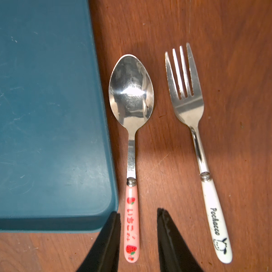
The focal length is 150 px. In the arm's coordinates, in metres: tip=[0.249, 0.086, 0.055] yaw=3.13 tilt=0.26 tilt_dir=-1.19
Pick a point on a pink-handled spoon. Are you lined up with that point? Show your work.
Pink-handled spoon: at (131, 94)
Going straight down, the gripper lands at: (146, 183)
Offset right in the image ≈ -0.012 m
Offset up in the image ≈ 0.073 m
Image right, in the arm's axes = (cos(yaw), sin(yaw)) = (cos(3.13), sin(3.13)) = (-1.000, 0.012)
Image up, in the arm's axes = (-sin(yaw), cos(yaw)) = (-0.012, -1.000)
Move = offset right * image right + offset up * image up = -0.012 * (-1.000, 0.012) + 0.073 * (-0.012, -1.000) = (0.011, -0.073) m
Target = tip + move = (0.249, 0.086) + (0.011, -0.073) = (0.260, 0.013) m
Length of the move = sqrt(0.011^2 + (-0.073)^2) = 0.074 m
Lined up (within 0.02 m)? 0.074 >= 0.02, so no
